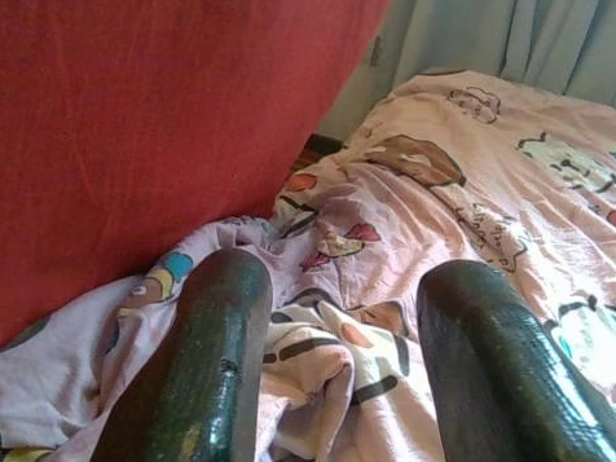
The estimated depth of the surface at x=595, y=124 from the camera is 42.5 inches.
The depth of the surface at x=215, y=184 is 19.5 inches.
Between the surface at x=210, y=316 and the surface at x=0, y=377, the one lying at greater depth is the surface at x=0, y=377.
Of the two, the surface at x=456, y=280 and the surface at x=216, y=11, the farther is the surface at x=216, y=11.
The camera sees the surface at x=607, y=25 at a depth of 46.8 inches.
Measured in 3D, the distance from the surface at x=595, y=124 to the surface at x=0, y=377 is 44.7 inches.
